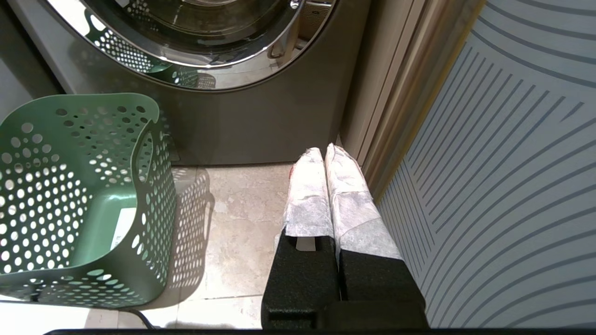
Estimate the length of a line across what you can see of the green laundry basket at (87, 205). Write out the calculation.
True size ≈ 42.1 cm
Endpoints: (87, 95), (87, 305)
Size in the image = 305 − 95 = 210 px
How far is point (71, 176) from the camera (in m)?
0.716
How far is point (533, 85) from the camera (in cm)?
21.7
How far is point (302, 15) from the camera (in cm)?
56.8
